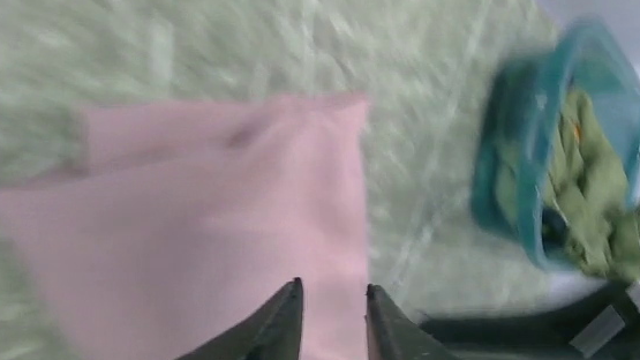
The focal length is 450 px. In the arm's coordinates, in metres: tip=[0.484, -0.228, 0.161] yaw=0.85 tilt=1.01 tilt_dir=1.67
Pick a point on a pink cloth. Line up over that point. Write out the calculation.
Pink cloth: pixel (200, 205)
Spot straight below the gripper: (148, 231)
Error right in the image: about 0.030 m
Error up in the image: about 0.011 m
Image right, in the arm's axes = (cos(yaw), sin(yaw)) = (cos(0.85), sin(0.85)) = (0.660, 0.751)
Image up, in the arm's axes = (-sin(yaw), cos(yaw)) = (-0.751, 0.660)
Move = error right * image right + error up * image up = 0.030 * (0.660, 0.751) + 0.011 * (-0.751, 0.660) = (0.012, 0.030) m
Goal = tip + move = (0.484, -0.228) + (0.012, 0.030) = (0.496, -0.198) m
Distance to move = sqrt(0.012^2 + 0.030^2) = 0.032 m
Lined up before moving (within 0.02 m)? 0.032 >= 0.02, so no
